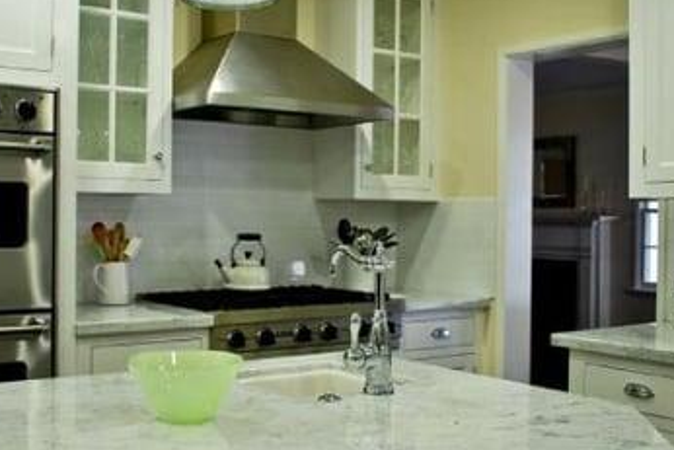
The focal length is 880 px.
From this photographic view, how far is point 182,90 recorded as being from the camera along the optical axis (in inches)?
142

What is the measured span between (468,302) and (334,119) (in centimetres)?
108

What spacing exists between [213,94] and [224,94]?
5cm

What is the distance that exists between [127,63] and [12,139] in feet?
2.64

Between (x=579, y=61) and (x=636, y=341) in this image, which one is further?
(x=579, y=61)

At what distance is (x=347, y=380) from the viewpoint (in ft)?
7.21

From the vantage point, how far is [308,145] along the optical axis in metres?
4.50

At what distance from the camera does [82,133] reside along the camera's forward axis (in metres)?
3.45

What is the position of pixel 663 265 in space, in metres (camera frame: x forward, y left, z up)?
(3.53, -1.29, -0.16)

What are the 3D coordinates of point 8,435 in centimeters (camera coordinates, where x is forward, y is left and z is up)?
(156, 59, -38)

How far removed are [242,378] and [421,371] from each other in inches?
18.1

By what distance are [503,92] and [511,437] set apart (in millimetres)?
2856

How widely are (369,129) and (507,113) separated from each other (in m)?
0.66

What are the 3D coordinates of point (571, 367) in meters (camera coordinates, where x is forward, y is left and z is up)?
(3.10, -0.82, -0.50)

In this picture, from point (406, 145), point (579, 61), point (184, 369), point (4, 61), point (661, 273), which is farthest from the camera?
point (579, 61)

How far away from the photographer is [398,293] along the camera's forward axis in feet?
14.9

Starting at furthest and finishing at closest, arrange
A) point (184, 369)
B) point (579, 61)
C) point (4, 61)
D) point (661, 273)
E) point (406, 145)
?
point (579, 61) → point (406, 145) → point (661, 273) → point (4, 61) → point (184, 369)

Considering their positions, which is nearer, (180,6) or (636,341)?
(636,341)

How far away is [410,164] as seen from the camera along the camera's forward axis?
4.43m

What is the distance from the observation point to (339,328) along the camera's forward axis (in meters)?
3.73

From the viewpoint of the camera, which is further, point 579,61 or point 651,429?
point 579,61

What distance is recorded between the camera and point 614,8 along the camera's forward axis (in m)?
3.75

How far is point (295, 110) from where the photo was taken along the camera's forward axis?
142 inches
